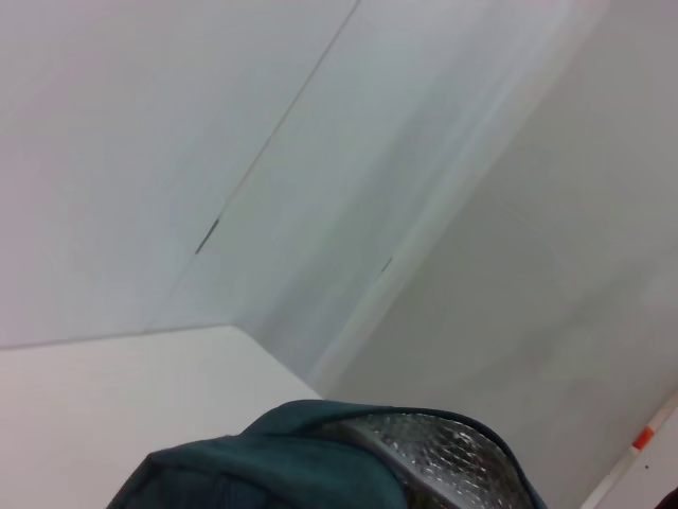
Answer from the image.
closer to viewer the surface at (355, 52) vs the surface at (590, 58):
the surface at (355, 52)
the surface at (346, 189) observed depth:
84.5 cm
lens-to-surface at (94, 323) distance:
57.8 cm
